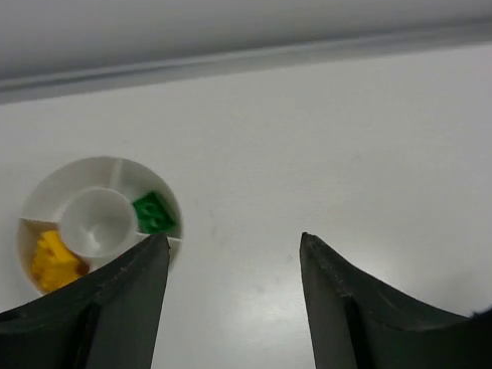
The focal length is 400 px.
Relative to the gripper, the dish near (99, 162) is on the left.
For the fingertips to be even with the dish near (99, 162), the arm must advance 190 millimeters.
